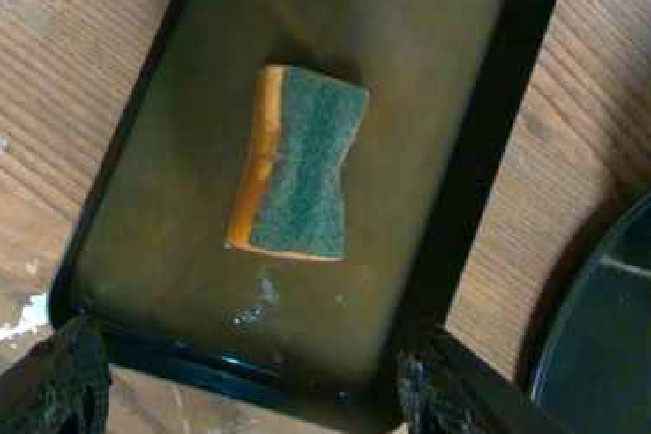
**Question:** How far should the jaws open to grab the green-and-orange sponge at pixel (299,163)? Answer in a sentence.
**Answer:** The estimated width of the green-and-orange sponge at pixel (299,163) is 4.7 centimeters.

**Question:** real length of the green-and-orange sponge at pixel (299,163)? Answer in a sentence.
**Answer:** From one end to the other, the green-and-orange sponge at pixel (299,163) is roughly 9.1 centimeters.

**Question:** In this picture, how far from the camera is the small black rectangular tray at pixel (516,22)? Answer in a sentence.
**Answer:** In camera coordinates, the small black rectangular tray at pixel (516,22) has a depth of 32.1 centimeters.

